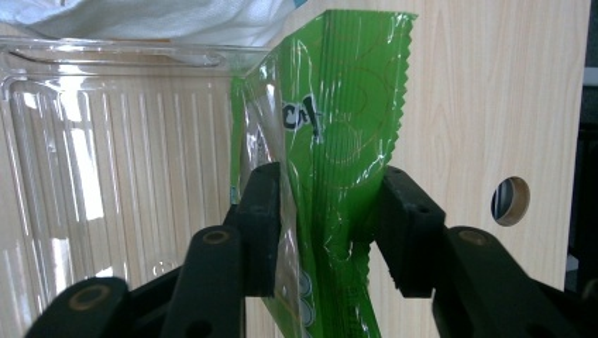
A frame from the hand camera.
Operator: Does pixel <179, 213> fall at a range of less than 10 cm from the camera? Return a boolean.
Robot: false
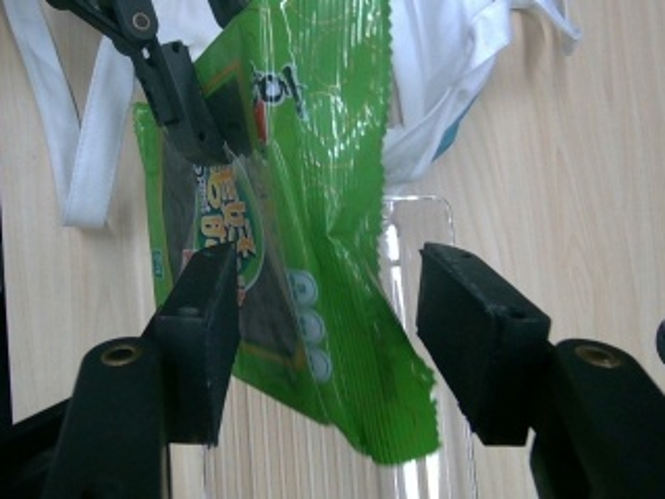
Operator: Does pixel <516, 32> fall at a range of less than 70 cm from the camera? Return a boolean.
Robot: true
